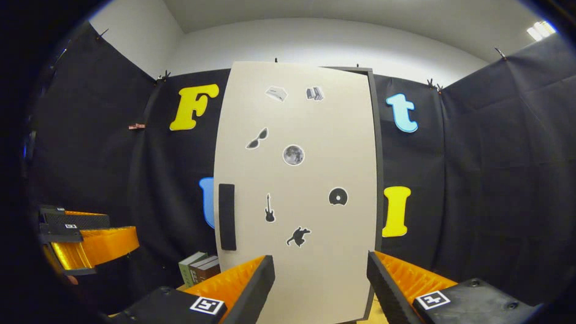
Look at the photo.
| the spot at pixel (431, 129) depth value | 983 mm |
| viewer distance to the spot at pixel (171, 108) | 823 mm |
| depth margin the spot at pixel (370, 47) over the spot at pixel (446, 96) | 155 mm |
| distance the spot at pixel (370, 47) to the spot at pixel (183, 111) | 1292 mm |
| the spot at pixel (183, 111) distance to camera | 834 mm |
